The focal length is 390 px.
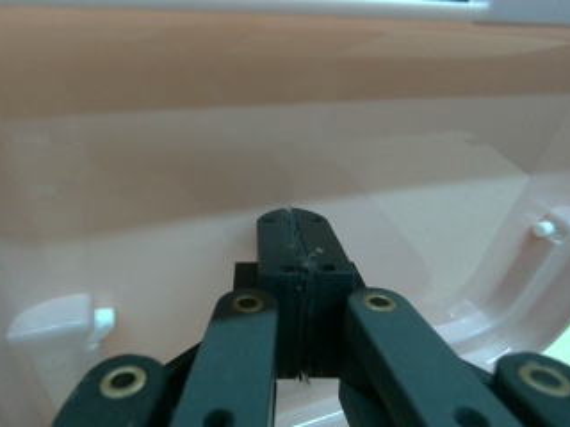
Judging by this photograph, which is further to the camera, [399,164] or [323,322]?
[399,164]

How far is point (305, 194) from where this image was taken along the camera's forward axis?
149 millimetres

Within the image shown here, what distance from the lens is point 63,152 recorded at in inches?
3.73

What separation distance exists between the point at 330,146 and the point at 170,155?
0.056 metres

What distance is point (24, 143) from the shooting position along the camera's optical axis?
0.090m

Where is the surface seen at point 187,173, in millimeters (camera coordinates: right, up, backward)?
(-30, 12, -118)

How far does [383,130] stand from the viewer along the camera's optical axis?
142 mm

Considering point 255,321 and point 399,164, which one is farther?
point 399,164

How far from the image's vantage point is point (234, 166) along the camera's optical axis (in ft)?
0.406

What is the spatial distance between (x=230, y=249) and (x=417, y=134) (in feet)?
0.278

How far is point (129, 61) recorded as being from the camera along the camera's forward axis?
0.090 meters

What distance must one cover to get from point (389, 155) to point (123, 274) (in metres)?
0.110

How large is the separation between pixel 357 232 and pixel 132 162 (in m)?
0.103

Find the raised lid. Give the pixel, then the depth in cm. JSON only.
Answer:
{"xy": [237, 134], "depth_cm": 11.6}

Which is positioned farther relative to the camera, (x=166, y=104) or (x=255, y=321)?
(x=166, y=104)

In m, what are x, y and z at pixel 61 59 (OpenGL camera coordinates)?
(-0.052, 0.036, -0.085)

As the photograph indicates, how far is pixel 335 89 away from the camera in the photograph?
4.70 inches

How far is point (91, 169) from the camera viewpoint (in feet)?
0.335
